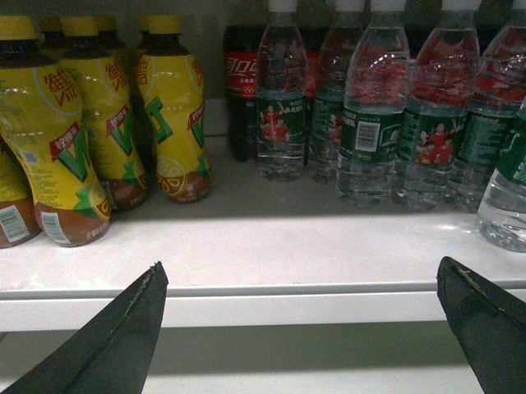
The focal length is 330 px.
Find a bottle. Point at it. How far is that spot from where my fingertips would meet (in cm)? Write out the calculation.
Where the fingertips would meet: at (300, 281), depth ≈ 10.0 cm
Bottle: at (282, 63), depth ≈ 38.2 cm
Forward = object depth − fingertip depth = 38.2 − 10.0 = 28.2 cm
Right of the fingertips ≈ 0.3 cm
Down from the fingertips ≈ -19.0 cm
Straight-line distance = √(forward² + right² + down²) = √(28.2² + 0.3² + (-19.0)²) = 34.0 cm
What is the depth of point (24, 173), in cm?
31.5
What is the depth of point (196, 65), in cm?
34.1
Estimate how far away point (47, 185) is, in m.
0.291
